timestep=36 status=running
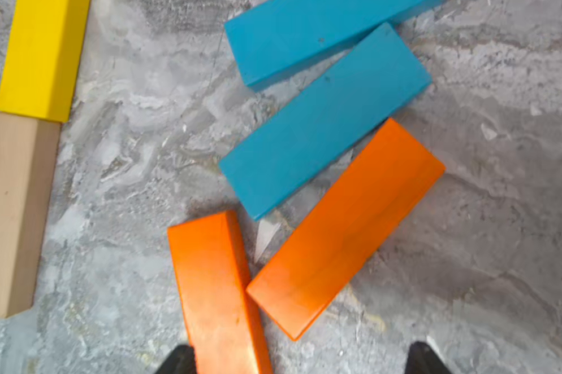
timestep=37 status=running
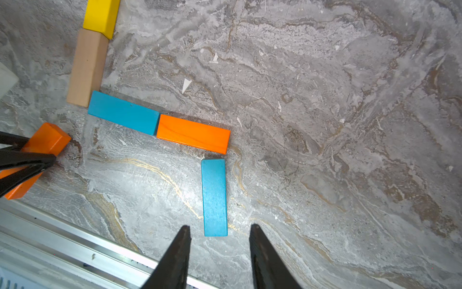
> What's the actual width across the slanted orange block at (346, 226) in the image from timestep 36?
around 2.9 centimeters
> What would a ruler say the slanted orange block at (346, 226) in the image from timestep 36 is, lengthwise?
around 9.0 centimeters
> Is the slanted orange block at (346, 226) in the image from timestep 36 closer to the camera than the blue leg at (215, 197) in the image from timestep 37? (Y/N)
Y
